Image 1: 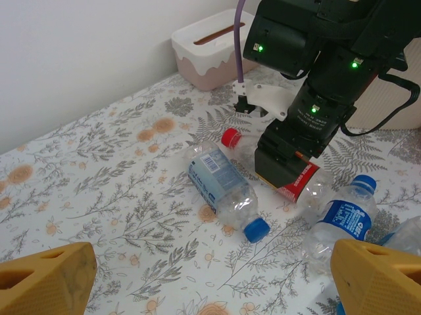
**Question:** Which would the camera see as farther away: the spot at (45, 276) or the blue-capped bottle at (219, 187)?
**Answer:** blue-capped bottle at (219, 187)

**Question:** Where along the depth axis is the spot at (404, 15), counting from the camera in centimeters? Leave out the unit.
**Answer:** 18.2

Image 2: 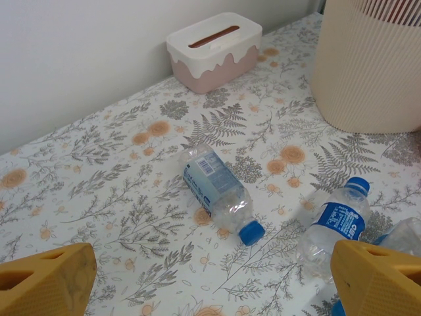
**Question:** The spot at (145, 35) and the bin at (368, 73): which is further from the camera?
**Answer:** spot at (145, 35)

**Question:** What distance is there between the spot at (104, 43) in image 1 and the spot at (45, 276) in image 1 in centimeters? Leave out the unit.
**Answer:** 53.4

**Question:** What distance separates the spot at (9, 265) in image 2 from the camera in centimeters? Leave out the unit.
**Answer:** 7.4

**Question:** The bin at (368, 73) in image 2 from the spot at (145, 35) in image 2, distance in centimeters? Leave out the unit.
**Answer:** 43.1

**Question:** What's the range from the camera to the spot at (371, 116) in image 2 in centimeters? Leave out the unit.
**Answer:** 43.5

